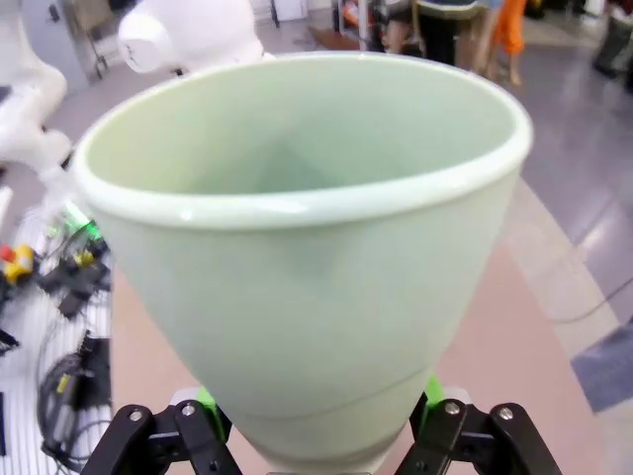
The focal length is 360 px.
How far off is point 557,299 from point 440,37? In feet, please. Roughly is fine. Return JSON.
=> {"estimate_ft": 5}
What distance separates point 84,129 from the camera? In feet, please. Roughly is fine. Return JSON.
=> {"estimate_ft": 8}
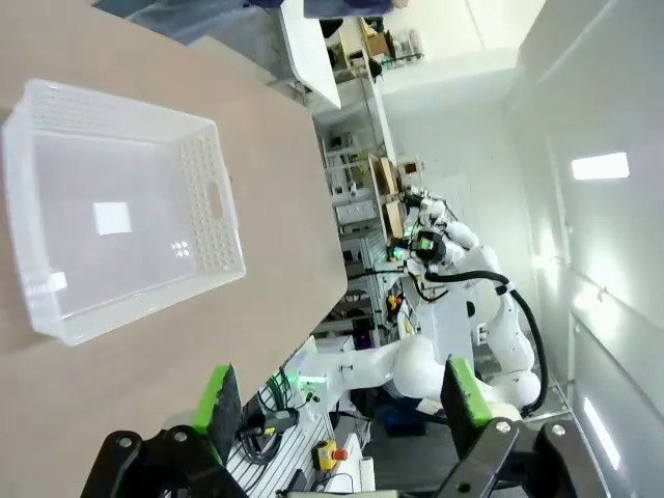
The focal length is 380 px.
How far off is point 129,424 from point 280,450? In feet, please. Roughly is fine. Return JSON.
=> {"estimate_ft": 2}
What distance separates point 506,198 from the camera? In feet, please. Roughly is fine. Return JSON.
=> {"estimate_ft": 15}
